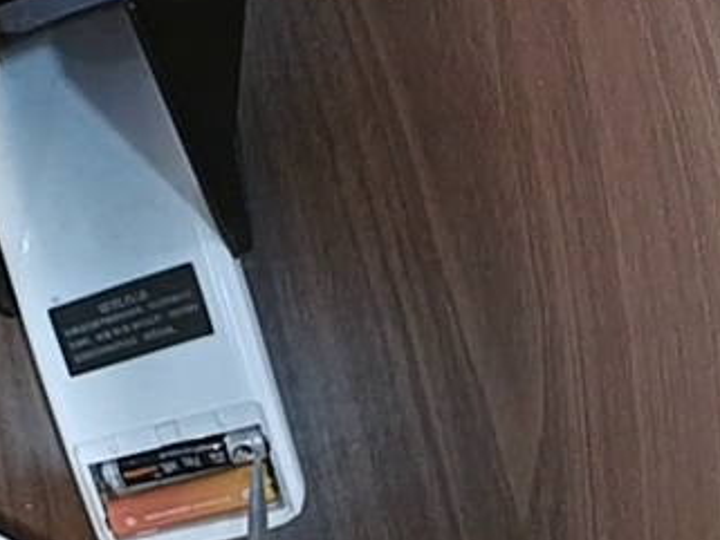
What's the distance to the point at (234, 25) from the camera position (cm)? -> 12.4
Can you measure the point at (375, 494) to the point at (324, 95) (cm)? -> 11.9
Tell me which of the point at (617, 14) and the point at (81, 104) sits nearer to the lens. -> point at (81, 104)
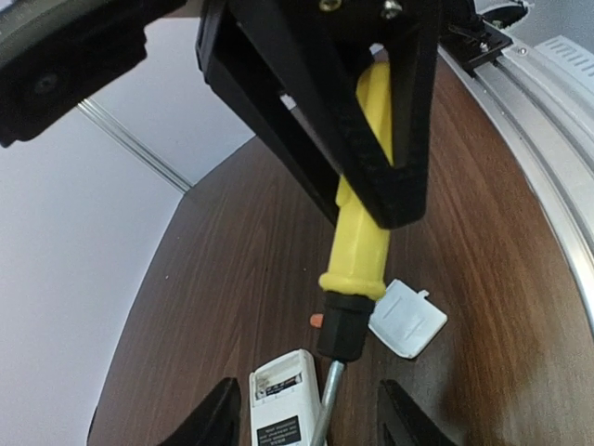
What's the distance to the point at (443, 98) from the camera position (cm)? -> 28.5
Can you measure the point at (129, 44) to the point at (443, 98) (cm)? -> 30.3
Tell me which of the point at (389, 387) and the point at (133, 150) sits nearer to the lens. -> point at (389, 387)
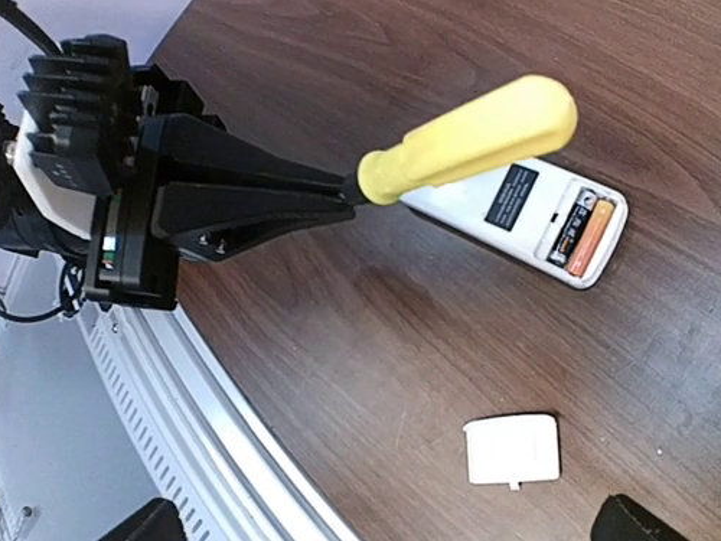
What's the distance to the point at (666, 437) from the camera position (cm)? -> 19.8
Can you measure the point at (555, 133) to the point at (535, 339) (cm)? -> 16.7
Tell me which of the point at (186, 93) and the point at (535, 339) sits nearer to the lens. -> point at (186, 93)
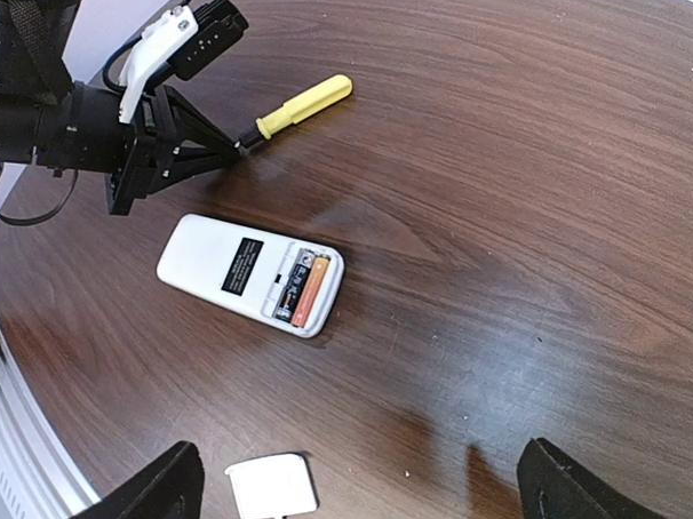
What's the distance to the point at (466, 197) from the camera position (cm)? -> 23.4
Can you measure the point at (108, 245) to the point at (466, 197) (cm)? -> 30.3
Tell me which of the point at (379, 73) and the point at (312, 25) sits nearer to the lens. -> point at (379, 73)
